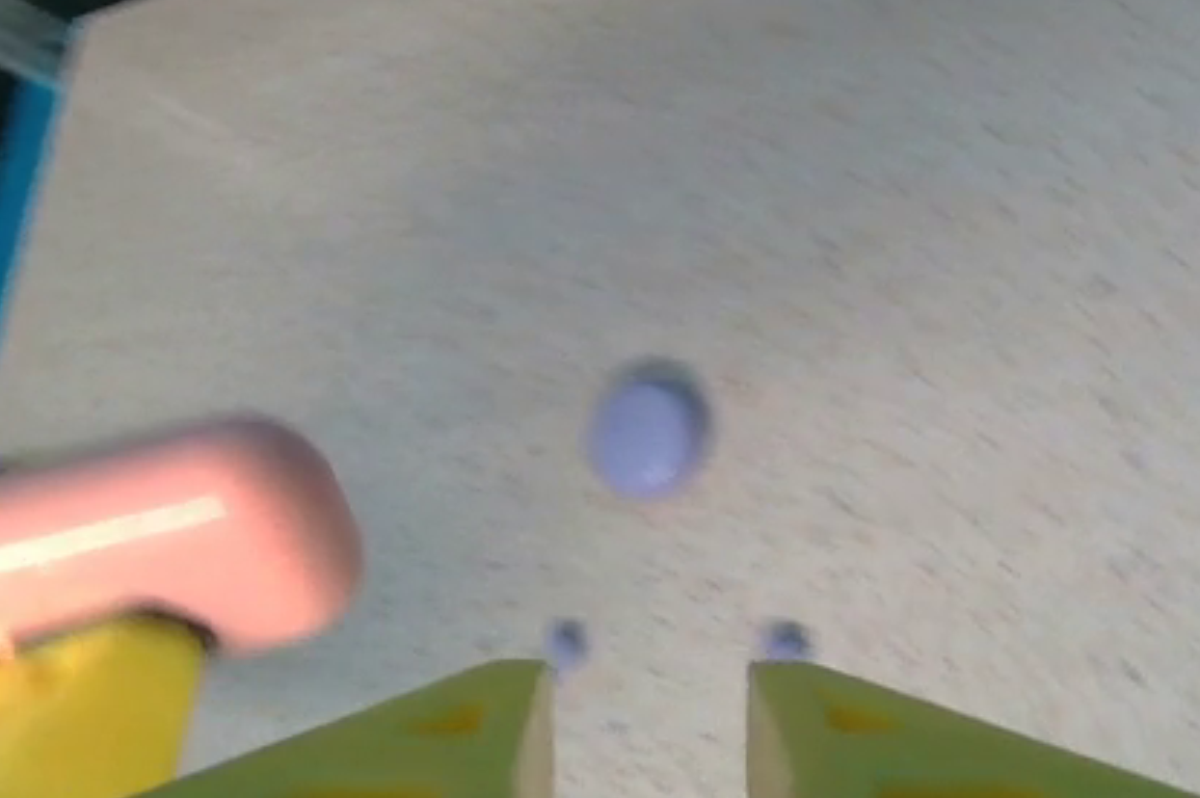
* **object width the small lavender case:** 2.0 inches
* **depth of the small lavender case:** 17.7 inches
